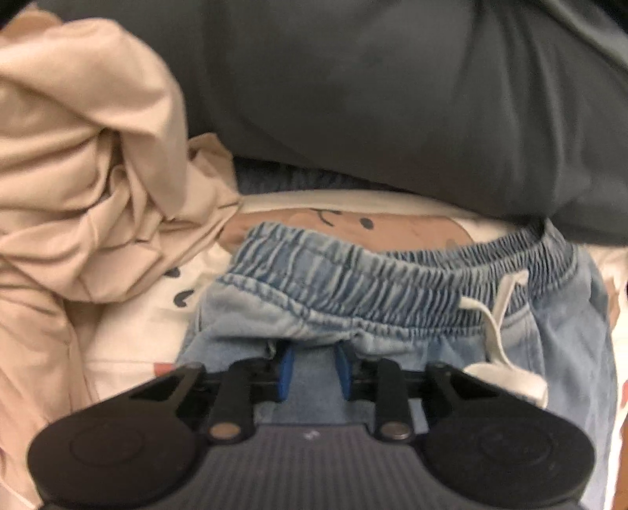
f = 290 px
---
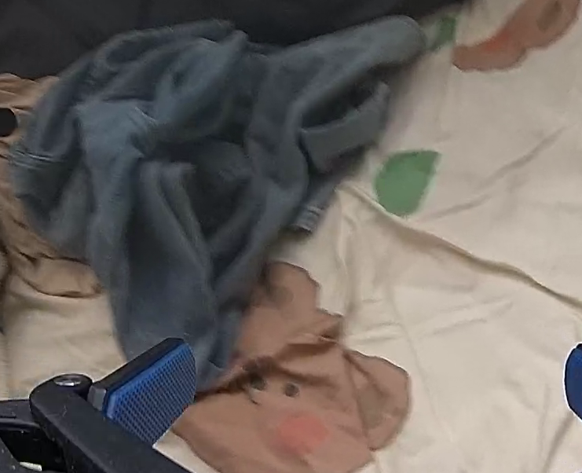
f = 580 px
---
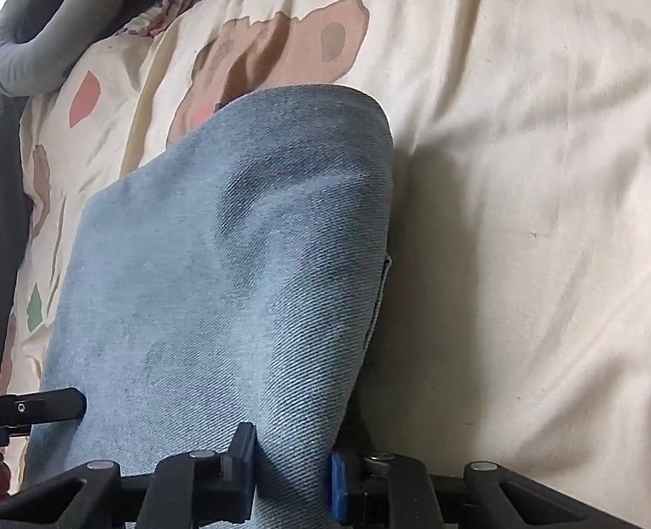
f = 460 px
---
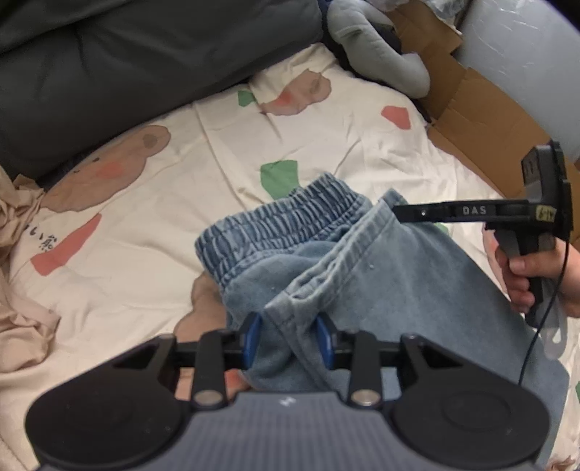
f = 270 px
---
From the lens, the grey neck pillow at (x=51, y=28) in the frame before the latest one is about 52.4 cm away.
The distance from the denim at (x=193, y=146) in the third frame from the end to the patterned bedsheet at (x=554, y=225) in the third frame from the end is 30.3 cm.
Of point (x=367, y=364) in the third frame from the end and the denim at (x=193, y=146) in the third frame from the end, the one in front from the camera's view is point (x=367, y=364) in the third frame from the end.
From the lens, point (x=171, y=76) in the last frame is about 30.1 cm away.
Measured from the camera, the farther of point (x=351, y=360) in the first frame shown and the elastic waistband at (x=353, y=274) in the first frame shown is the elastic waistband at (x=353, y=274) in the first frame shown.
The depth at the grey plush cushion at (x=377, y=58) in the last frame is 38.5 cm.
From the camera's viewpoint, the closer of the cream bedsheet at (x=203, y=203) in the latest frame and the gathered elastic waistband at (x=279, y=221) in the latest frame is the gathered elastic waistband.
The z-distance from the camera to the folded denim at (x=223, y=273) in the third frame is 16.4 cm.
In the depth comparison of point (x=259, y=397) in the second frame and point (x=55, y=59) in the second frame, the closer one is point (x=259, y=397) in the second frame.
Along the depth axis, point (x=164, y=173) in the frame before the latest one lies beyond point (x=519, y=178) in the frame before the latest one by 5.3 cm.
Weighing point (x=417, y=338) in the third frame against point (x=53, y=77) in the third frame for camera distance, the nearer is point (x=417, y=338) in the third frame.
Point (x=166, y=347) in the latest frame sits 8.1 cm from the camera.
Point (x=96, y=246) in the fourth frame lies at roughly 22.9 cm from the camera.
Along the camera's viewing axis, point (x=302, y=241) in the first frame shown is 13.9 cm out.
